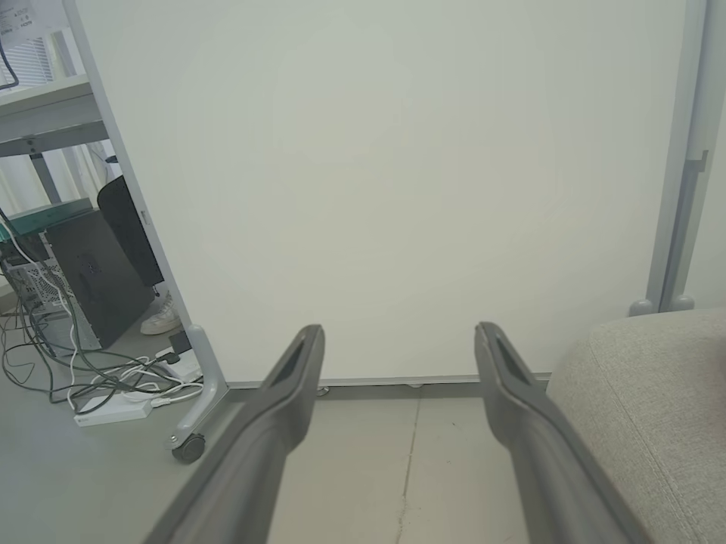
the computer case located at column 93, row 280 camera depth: 1.320 m.
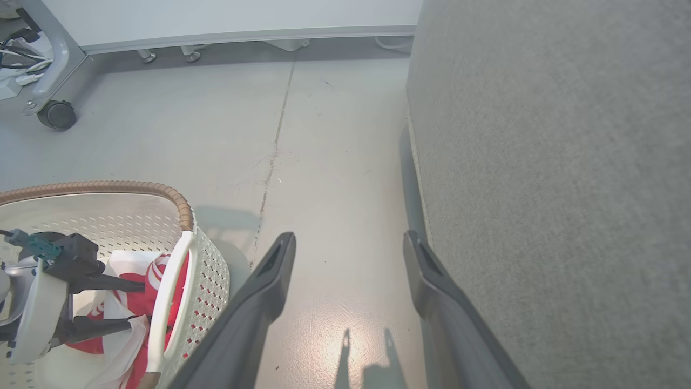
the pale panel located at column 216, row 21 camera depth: 0.505 m.
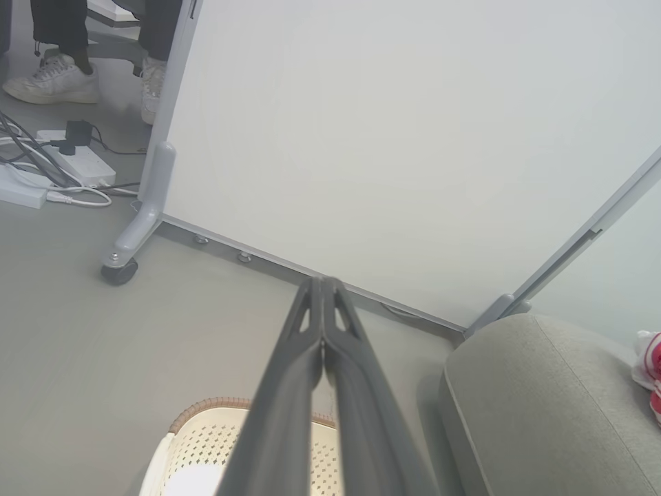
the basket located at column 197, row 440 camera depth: 0.416 m.
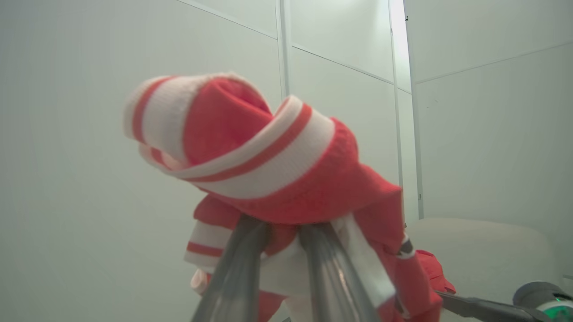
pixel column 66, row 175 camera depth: 0.433 m.
